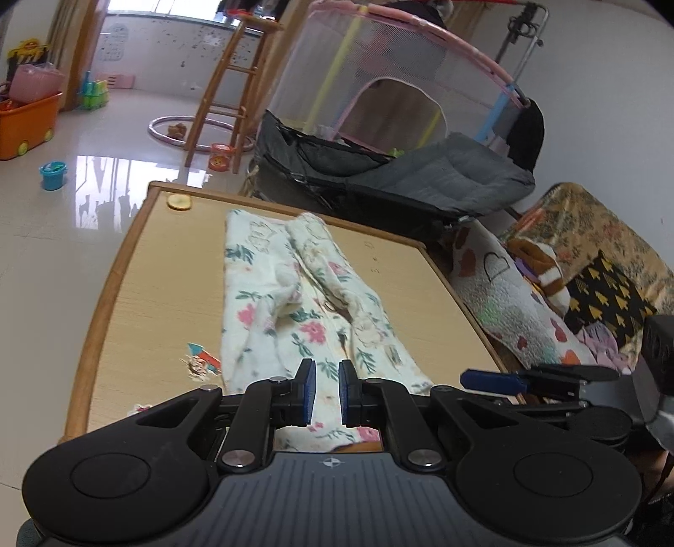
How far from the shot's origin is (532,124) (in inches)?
44.07

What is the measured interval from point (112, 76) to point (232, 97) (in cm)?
164.3

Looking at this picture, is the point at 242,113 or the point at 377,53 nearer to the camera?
the point at 377,53

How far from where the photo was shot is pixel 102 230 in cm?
90.5

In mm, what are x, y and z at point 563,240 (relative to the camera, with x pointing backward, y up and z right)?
(-1172, 235, 1082)

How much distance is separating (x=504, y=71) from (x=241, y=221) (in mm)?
1306

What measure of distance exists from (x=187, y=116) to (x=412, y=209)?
247.0 centimetres

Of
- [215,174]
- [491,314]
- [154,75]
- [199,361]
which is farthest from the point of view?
[154,75]

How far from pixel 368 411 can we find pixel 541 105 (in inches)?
91.90

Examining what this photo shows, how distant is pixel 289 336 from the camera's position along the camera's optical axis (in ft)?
0.903

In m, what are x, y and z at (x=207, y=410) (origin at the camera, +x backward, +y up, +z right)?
(-0.081, -0.034, -0.036)

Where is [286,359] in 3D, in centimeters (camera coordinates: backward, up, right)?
(-26.1, -5.8, -3.9)

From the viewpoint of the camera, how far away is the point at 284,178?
0.604 meters

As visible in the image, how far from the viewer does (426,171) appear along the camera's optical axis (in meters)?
1.046

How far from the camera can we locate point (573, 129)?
1313 mm

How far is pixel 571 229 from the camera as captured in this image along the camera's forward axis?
1158mm

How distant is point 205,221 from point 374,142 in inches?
91.41

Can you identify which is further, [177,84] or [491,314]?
[177,84]

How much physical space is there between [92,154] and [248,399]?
1919 mm

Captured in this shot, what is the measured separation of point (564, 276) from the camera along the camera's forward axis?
110.6 cm

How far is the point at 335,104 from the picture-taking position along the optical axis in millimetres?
1153

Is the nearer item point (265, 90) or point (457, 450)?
point (457, 450)

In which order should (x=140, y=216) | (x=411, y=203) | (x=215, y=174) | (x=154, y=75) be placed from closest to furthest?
1. (x=140, y=216)
2. (x=411, y=203)
3. (x=215, y=174)
4. (x=154, y=75)
